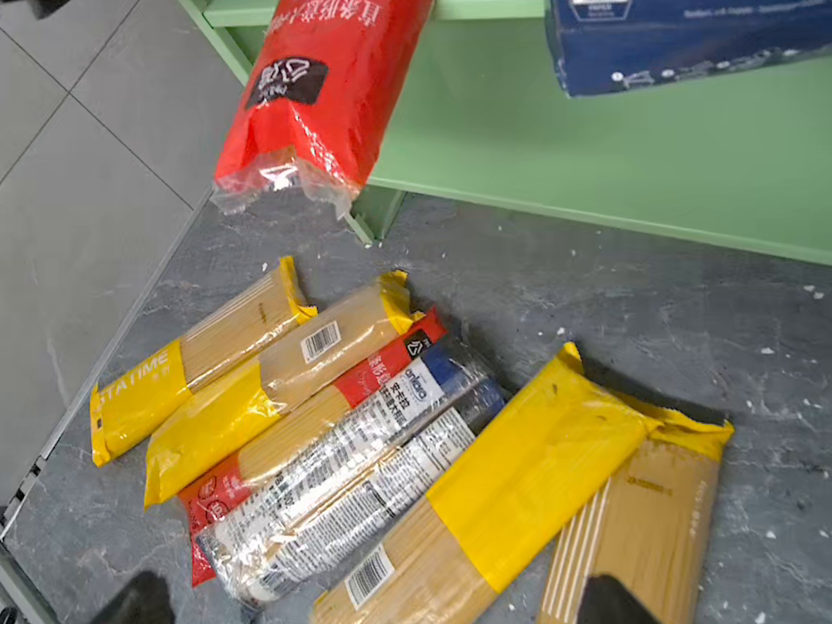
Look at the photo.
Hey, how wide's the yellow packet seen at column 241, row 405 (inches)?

2.4

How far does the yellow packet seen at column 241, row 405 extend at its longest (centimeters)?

28.6

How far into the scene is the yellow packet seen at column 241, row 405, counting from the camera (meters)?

0.507

